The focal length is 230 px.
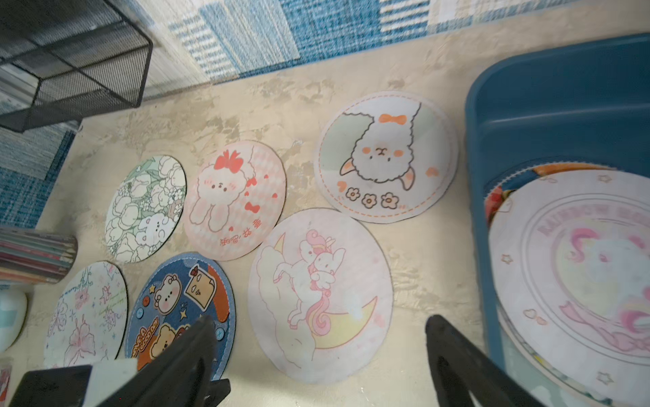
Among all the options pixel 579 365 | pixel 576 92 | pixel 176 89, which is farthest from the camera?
pixel 176 89

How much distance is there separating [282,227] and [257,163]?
4.20 inches

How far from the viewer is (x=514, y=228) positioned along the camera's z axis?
0.225 m

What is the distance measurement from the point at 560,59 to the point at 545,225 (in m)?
0.141

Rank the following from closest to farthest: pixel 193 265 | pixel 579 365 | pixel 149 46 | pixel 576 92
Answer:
pixel 579 365
pixel 576 92
pixel 193 265
pixel 149 46

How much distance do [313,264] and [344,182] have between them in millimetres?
106

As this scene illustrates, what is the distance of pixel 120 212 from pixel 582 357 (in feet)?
2.075

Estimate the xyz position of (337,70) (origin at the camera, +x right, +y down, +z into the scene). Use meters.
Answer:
(0.026, -0.196, 0.367)

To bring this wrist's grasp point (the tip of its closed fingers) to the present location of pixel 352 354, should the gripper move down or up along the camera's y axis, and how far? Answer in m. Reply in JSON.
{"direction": "down", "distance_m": 0.101}

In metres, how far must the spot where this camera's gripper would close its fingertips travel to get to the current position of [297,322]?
0.194

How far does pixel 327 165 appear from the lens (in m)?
0.318

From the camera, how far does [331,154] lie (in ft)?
1.055

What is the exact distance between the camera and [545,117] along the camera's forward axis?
250mm

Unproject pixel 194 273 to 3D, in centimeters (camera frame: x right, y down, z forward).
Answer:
(-18.3, 9.7, 33.0)

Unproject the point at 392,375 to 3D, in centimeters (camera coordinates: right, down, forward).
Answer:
(7.1, 16.2, 22.8)

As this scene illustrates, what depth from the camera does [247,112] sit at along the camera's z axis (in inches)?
15.66

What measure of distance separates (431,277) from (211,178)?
343 mm

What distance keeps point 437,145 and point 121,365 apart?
0.331 m

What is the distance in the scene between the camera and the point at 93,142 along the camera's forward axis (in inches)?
20.39

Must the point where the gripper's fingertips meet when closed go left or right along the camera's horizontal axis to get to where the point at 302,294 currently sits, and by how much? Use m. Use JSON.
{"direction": "left", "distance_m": 0.023}

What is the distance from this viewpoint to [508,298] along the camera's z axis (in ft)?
0.688

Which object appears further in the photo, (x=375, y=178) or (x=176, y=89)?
(x=176, y=89)

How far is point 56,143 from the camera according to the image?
57.5 centimetres

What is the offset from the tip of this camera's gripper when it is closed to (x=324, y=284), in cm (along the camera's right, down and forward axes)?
(0.4, 4.2, 17.8)

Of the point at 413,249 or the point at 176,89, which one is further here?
the point at 176,89

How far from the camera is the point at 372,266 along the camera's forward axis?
0.263 m

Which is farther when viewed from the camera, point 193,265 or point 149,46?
point 149,46
